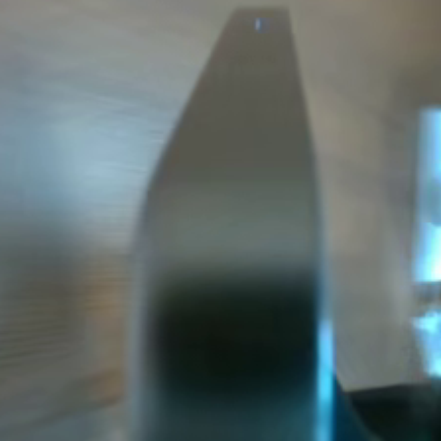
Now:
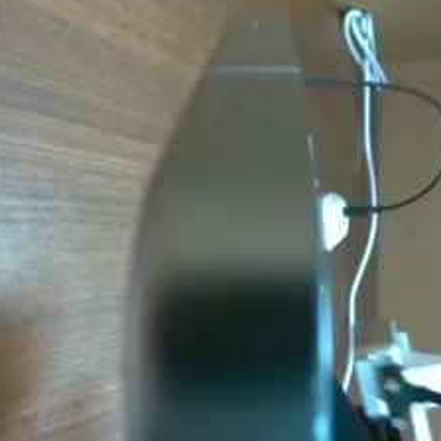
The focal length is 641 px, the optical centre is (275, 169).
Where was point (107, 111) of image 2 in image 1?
[305, 49]
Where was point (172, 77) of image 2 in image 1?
[364, 24]
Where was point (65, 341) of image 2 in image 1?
hidden
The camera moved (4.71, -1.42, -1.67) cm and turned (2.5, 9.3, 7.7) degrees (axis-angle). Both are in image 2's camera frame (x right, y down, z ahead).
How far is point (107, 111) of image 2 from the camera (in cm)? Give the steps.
In image 1: (305, 49)
Lens distortion: small
With the camera's turn undone = (305, 49) rotated by (-2.5, -9.3, -7.7) degrees = (187, 81)
Shift in x = 187 − 107 = 80 px
Pixels from centre = 187 − 275 = -88 px
Depth = (focal length × move right − pixels from centre × move ahead) / shift = (641 × 4.71 − (-88) × (-1.67)) / 80 = (3019.11 − 146.96) / 80 = 2872.15 / 80 = 35.9 cm
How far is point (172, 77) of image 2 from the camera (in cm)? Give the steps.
In image 1: (364, 24)
Lens distortion: small
With the camera's turn undone = (364, 24) rotated by (-2.5, -9.3, -7.7) degrees = (241, 51)
Shift in x = 241 − 172 = 69 px
Pixels from centre = 241 − 275 = -34 px
Depth = (focal length × move right − pixels from centre × move ahead) / shift = (641 × 4.71 − (-34) × (-1.67)) / 69 = (3019.11 − 56.78) / 69 = 2962.33 / 69 = 42.9 cm
